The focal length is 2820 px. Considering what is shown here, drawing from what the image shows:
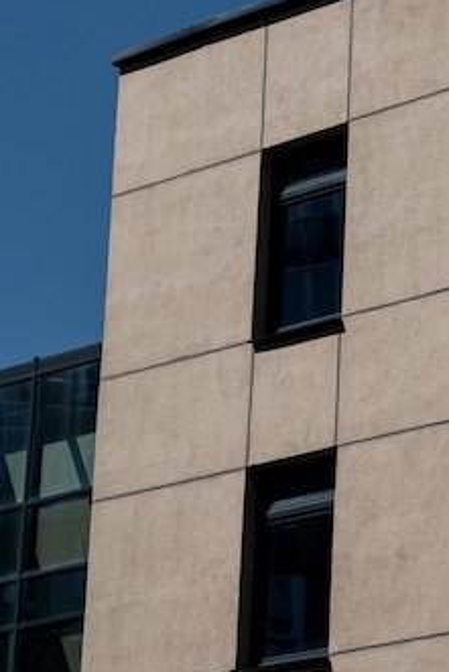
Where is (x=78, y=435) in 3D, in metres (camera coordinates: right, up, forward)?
(-1.66, -1.13, 31.92)

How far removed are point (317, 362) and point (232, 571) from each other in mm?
2272

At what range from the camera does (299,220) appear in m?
29.5

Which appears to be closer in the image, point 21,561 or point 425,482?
point 425,482

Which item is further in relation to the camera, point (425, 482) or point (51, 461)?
point (51, 461)

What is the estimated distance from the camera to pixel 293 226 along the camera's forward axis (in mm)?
29575

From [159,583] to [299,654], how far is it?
6.44 ft

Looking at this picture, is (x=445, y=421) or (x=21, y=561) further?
(x=21, y=561)

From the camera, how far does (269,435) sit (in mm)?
28607

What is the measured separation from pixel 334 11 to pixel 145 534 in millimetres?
5868

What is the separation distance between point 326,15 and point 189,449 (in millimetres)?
4835

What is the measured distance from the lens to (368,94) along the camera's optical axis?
29.1 meters

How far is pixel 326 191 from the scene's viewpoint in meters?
29.3

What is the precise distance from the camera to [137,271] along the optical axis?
100ft

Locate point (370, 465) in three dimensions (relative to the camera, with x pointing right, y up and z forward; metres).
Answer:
(1.43, -1.27, 27.63)

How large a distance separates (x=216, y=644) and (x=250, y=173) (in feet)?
16.8

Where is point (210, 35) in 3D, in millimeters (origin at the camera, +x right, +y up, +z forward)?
(-156, 3304, 30904)

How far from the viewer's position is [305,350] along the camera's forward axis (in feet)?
93.9

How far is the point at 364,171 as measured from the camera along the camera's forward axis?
28.8m

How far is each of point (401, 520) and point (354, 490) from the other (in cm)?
75

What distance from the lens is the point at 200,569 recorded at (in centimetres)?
2861
